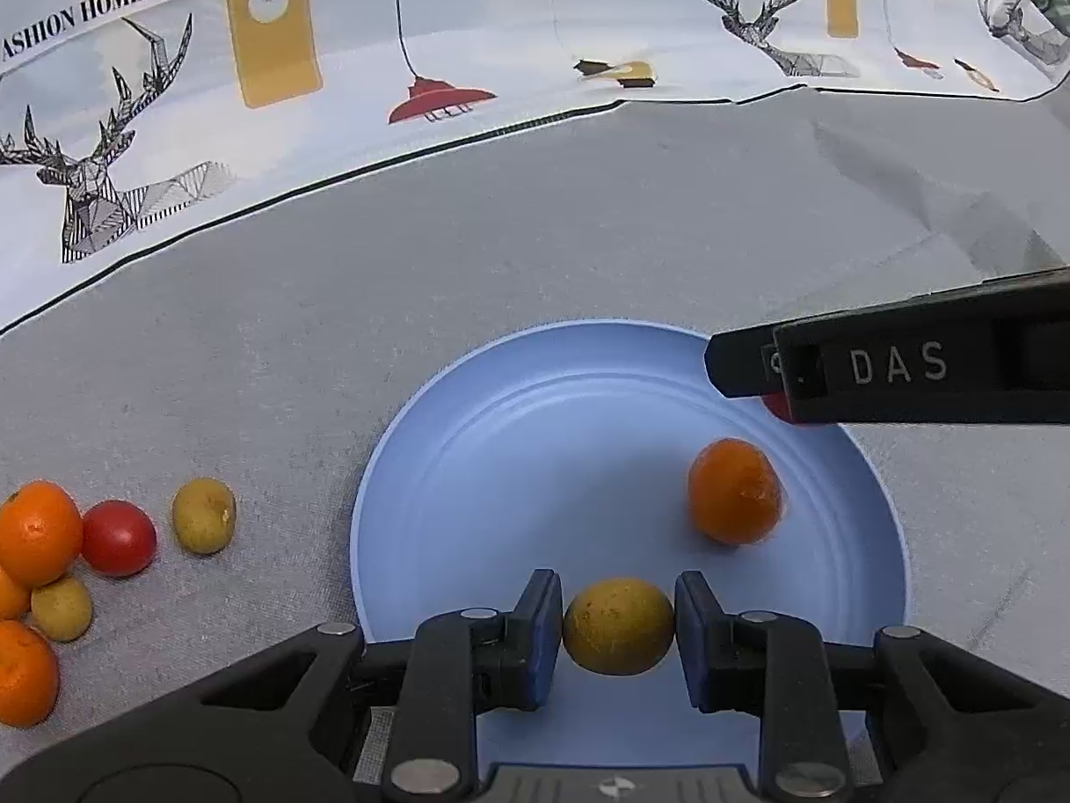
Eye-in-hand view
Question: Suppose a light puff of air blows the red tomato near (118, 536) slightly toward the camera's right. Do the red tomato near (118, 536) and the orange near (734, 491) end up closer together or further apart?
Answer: closer together

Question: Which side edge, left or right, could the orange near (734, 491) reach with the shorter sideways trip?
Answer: right

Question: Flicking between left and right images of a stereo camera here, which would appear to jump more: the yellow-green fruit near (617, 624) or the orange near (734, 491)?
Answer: the yellow-green fruit

